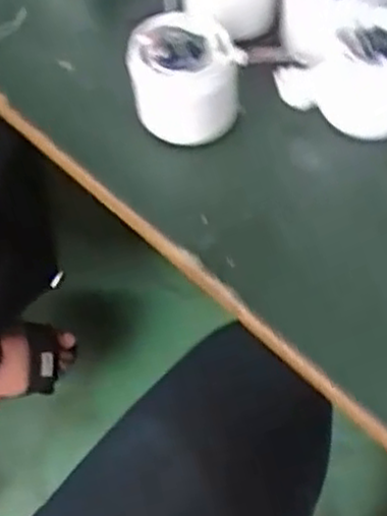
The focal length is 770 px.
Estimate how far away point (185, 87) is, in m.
0.424
